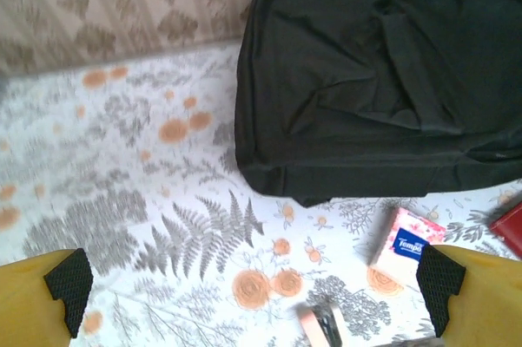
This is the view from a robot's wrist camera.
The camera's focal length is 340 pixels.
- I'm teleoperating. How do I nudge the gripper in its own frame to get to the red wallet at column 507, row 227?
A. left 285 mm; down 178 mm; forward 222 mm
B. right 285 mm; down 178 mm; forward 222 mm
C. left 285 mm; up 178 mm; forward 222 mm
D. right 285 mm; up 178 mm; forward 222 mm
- B. right 285 mm; down 178 mm; forward 222 mm
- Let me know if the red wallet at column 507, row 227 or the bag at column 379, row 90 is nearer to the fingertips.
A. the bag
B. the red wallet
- A. the bag
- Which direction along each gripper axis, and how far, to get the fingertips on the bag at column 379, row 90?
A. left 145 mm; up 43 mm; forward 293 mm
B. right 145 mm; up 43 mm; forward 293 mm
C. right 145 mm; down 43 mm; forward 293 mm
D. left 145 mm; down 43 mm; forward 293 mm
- C. right 145 mm; down 43 mm; forward 293 mm
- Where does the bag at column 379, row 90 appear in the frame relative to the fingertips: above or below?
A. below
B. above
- B. above
